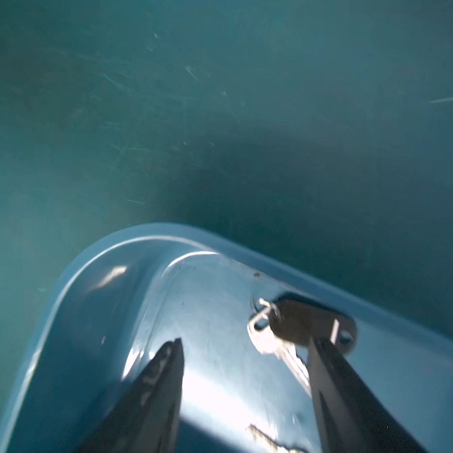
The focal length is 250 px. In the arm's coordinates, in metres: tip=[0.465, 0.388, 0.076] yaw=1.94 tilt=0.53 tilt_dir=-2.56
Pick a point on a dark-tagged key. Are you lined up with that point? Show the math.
Dark-tagged key: pixel (305, 320)
Going straight down, the gripper lands at: (259, 316)
Offset right in the picture ~ 0.027 m
Offset up in the picture ~ -0.001 m
Picture right, in the arm's axes = (cos(yaw), sin(yaw)) = (cos(1.94), sin(1.94)) = (-0.361, 0.933)
Picture up, in the arm's axes = (-sin(yaw), cos(yaw)) = (-0.933, -0.361)
Move = offset right * picture right + offset up * picture up = 0.027 * (-0.361, 0.933) + (-0.001) * (-0.933, -0.361) = (-0.009, 0.026) m
Goal = tip + move = (0.465, 0.388) + (-0.009, 0.026) = (0.456, 0.414) m
Length of the move = sqrt((-0.009)**2 + 0.026**2) = 0.028 m
Lined up (within 0.02 m)? 0.028 >= 0.02, so no
